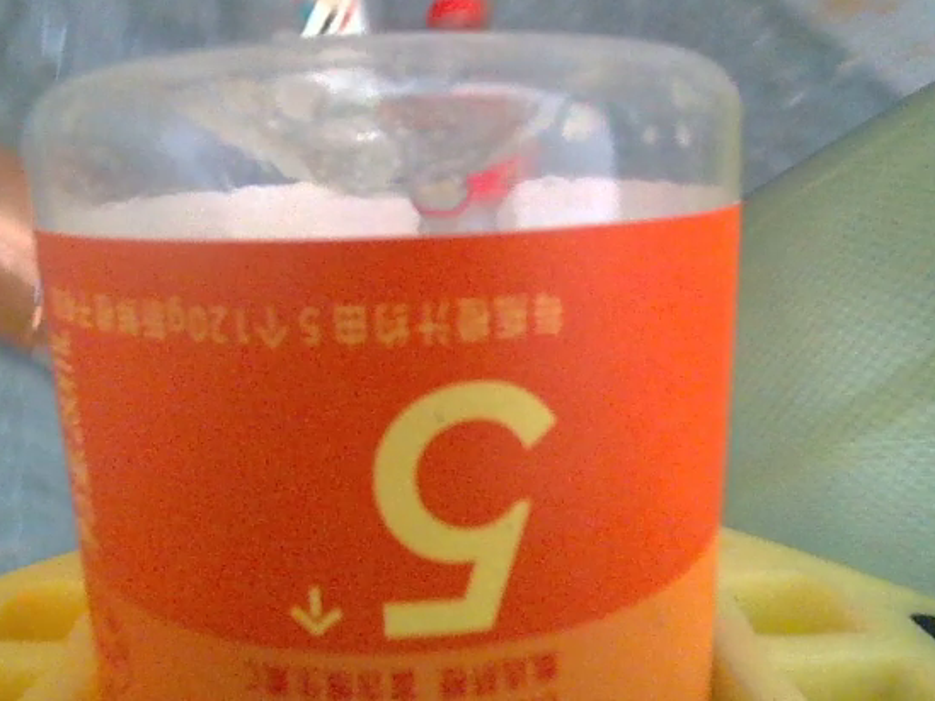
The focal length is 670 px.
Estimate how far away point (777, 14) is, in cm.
49.1
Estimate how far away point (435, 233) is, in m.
0.04
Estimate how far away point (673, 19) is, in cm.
44.9
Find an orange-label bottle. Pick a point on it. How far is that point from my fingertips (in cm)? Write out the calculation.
Where the fingertips would meet: at (412, 542), depth: about 9.4 cm
Orange-label bottle: at (395, 470), depth: about 4.6 cm
Forward = object depth - fingertip depth = 4.6 - 9.4 = -4.8 cm
Right of the fingertips: about -0.2 cm
Down from the fingertips: about -2.3 cm
Distance = sqrt(forward^2 + right^2 + down^2) = sqrt((-4.8)^2 + (-0.2)^2 + (-2.3)^2) = 5.3 cm
